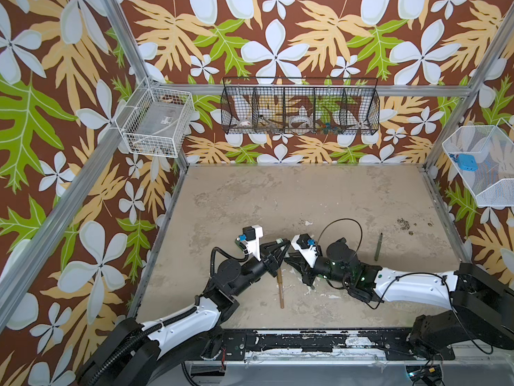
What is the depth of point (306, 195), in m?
1.117
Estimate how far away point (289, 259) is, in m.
0.745
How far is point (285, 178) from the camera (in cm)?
118.0
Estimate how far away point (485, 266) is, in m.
0.905
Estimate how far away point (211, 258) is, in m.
0.609
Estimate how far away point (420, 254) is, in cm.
96.7
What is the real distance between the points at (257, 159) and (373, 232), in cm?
63.6
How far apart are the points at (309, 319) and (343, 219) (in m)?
0.371
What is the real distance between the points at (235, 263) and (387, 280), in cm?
35.7
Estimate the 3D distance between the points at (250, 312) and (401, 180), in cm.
84.9
